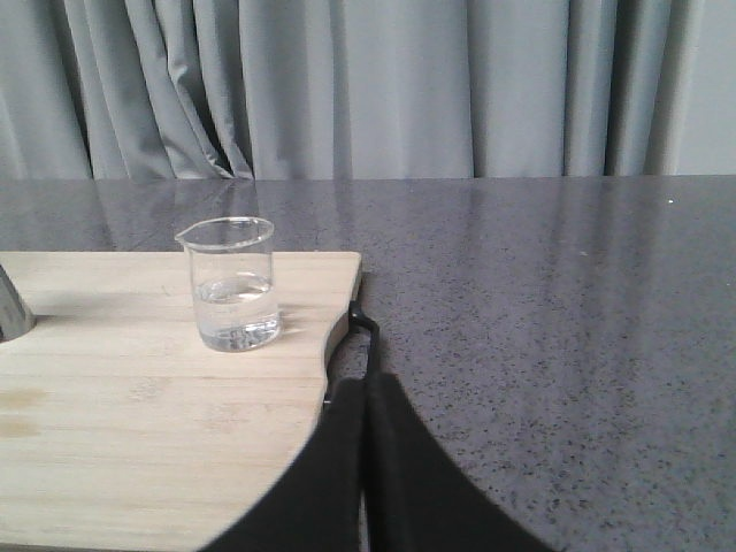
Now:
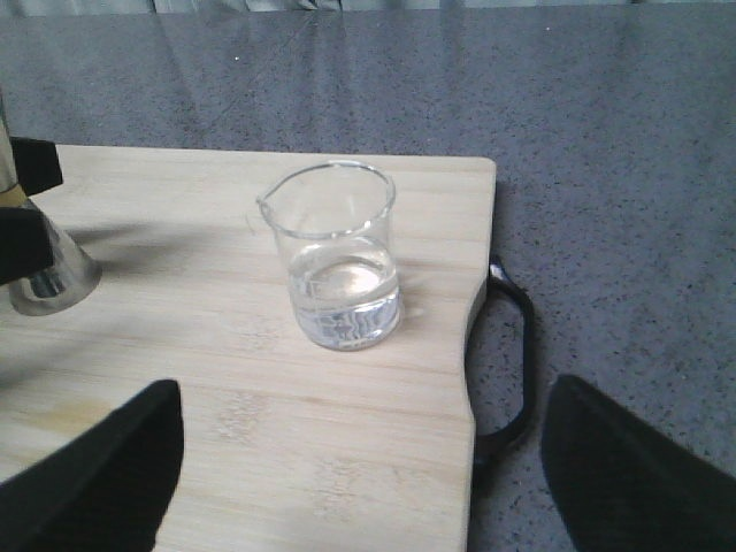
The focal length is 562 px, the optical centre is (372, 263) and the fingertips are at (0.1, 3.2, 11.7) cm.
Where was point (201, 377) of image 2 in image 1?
[120, 372]
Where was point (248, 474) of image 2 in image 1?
[154, 417]
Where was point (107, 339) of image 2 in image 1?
[42, 356]
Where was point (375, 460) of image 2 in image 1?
[252, 402]
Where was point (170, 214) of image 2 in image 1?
[98, 287]
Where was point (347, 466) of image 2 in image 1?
[231, 406]
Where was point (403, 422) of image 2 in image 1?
[274, 383]
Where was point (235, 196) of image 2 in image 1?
[154, 276]
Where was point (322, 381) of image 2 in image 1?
[216, 368]
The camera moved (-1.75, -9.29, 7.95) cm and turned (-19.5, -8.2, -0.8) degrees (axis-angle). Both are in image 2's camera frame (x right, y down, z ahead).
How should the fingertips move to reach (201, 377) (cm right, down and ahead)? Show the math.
In image 1: (120, 372)
Lens distortion: small
Without the rotation = (120, 372) rotated by (19.5, 8.2, 0.8) degrees = (213, 175)
Parallax in y = 175 − 377 = -202 px
Pixels from centre = 175 − 263 = -88 px
Depth = (focal length × move down − pixels from centre × move ahead) ÷ parallax = (562 × (-9.29) − (-88) × 7.95) ÷ (-202) = (-5220.98 − (-699.6)) ÷ (-202) = -4521.38 ÷ (-202) = 22.4 cm
Right of the camera = (x − centre x) × depth ÷ focal length = (201 − 372) × 22.4 ÷ 562 = -6.8 cm
Down from the camera = (y − centre y) × depth ÷ focal length = (377 − 263) × 22.4 ÷ 562 = 4.5 cm
From the fingertips = (right, down, depth) − fingertips = (-6.8, 4.5, 22.4) − (0.1, 3.2, 11.7) = (-6.9, 1.3, 10.7) cm
Between the fingers? no
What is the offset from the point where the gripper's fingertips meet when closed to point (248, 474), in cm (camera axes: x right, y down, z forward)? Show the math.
In image 1: (154, 417)
Lens distortion: small
Without the rotation = (154, 417) rotated by (19.5, 8.2, 0.8) degrees = (247, 217)
Parallax in y = 217 − 474 = -257 px
Pixels from centre = 217 − 263 = -46 px
Depth = (focal length × move down − pixels from centre × move ahead) ÷ parallax = (562 × (-9.29) − (-46) × 7.95) ÷ (-257) = (-5220.98 − (-365.7)) ÷ (-257) = -4855.28 ÷ (-257) = 18.9 cm
Right of the camera = (x − centre x) × depth ÷ focal length = (248 − 372) × 18.9 ÷ 562 = -4.2 cm
Down from the camera = (y − centre y) × depth ÷ focal length = (474 − 263) × 18.9 ÷ 562 = 7.1 cm
From the fingertips = (right, down, depth) − fingertips = (-4.2, 7.1, 18.9) − (0.1, 3.2, 11.7) = (-4.3, 3.9, 7.2) cm
Between the fingers? no
